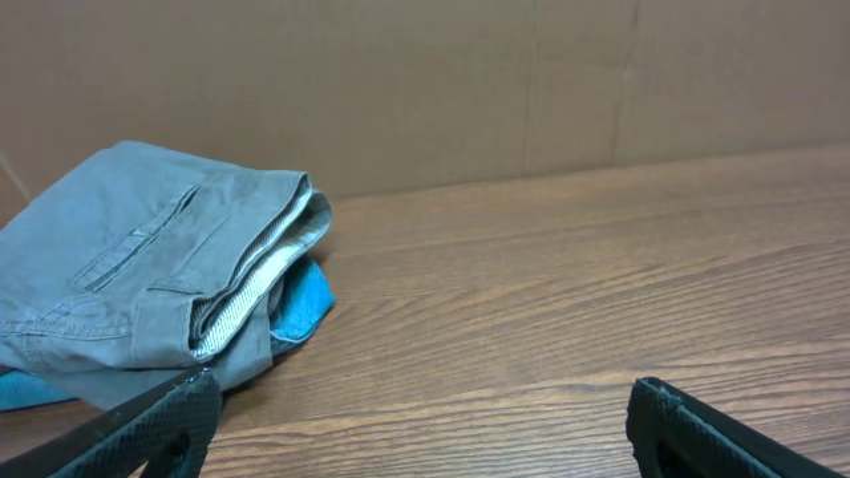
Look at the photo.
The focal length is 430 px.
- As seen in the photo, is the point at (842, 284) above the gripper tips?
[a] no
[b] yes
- [b]
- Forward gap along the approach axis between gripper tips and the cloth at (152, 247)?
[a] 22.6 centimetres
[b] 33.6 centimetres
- [a]
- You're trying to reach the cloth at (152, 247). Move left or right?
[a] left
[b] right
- [a]
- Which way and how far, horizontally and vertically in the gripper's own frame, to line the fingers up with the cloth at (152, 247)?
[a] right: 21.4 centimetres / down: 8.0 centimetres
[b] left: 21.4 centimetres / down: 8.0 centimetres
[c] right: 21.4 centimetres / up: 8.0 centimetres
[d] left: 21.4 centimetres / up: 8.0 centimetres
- [b]
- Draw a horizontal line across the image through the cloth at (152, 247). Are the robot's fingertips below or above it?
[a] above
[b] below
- [b]
